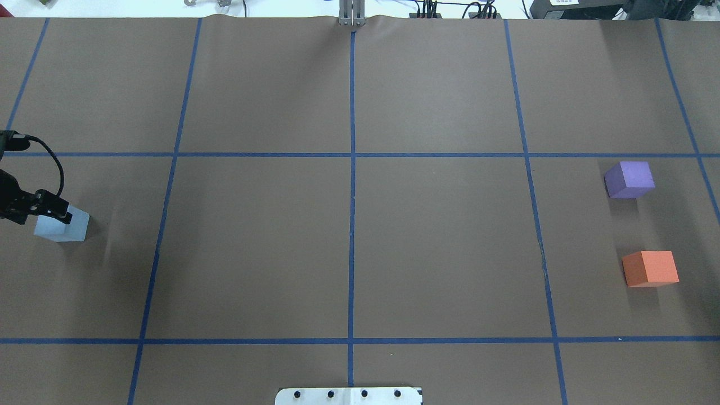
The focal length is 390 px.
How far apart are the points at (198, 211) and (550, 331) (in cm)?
76.2
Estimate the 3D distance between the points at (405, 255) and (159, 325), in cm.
50.3
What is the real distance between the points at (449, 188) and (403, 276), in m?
0.224
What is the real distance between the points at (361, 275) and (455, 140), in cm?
38.5
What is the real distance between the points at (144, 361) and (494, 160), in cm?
83.0
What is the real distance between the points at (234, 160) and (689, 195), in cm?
102.1
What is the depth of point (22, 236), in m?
0.820
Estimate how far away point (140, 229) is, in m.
0.829
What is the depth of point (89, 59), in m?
0.980
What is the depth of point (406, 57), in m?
1.000
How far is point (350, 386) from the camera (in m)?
0.718
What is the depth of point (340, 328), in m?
0.766
